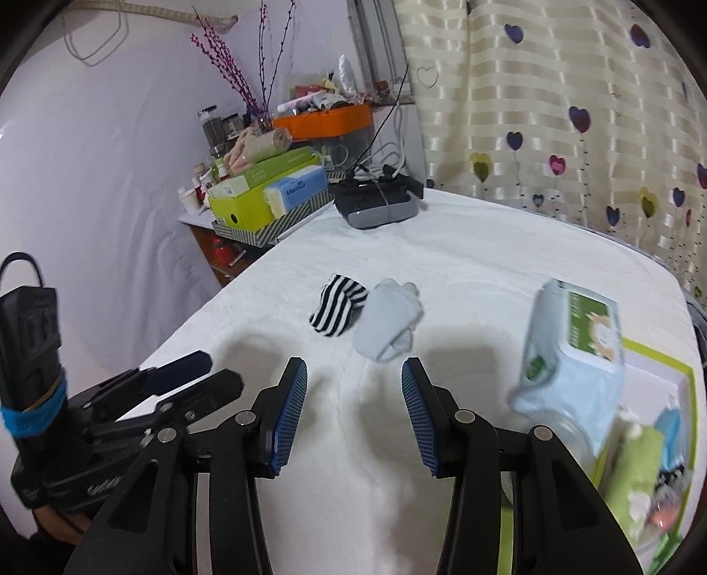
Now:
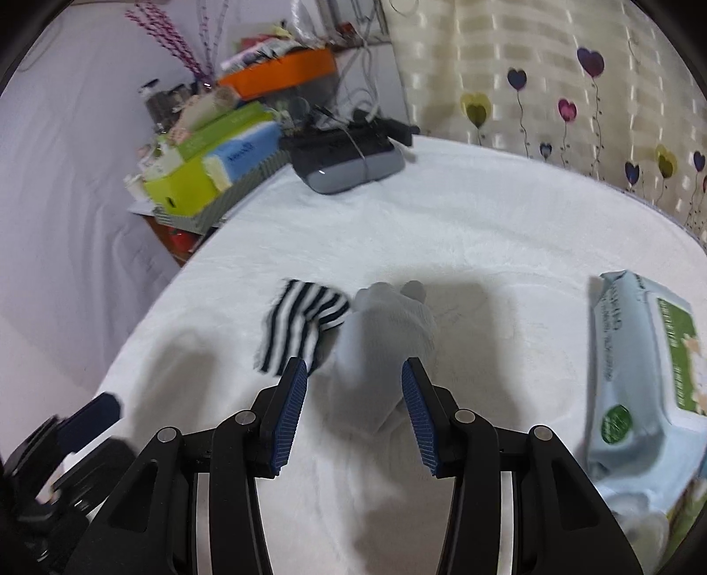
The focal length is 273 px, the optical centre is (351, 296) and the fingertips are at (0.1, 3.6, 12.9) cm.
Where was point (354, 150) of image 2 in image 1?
[381, 199]
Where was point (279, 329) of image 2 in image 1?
[329, 299]
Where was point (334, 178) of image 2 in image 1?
[366, 217]
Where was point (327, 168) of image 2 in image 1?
[361, 210]
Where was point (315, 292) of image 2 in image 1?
[350, 283]
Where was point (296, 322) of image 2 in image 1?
[340, 295]
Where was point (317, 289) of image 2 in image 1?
[352, 282]
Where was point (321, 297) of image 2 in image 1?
[354, 286]
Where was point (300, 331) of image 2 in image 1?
[342, 301]
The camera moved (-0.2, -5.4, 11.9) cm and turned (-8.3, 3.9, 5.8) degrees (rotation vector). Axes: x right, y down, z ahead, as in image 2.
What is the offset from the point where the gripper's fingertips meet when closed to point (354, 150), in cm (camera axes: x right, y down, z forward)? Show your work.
Match in image 1: (381, 199)
Lens distortion: too large to triangulate
Depth by eye ~ 28.8 cm
Right of the camera ~ 0.4 cm
Down from the camera ~ -17.1 cm
From the fingertips = (right, down, depth) - fingertips = (0.4, -17.1, 28.8) - (0.1, 3.6, 12.9) = (0.3, -20.7, 15.9) cm
Between the fingers? no
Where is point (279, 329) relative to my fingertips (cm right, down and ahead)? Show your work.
Match in image 1: (329, 299)
Lens distortion: small
Corrected for the turn = (329, 299) rotated by (8.3, -3.9, -5.8) degrees = (308, 262)
Parallax in y = 262 - 329 = -67 px
Pixels from centre = 262 - 296 = -34 px
Depth = (focal length * move down - pixels from centre * move ahead) / parallax = (273 * (-5.4) - (-34) * 11.9) / (-67) = (-1474.2 - (-404.6)) / (-67) = -1069.6 / (-67) = 16.0 cm
Right of the camera ~ -4.4 cm
Down from the camera ~ 2.0 cm
From the fingertips = (right, down, depth) - fingertips = (-4.4, 2.0, 16.0) - (0.1, 3.6, 12.9) = (-4.5, -1.6, 3.1) cm
Between the fingers? no
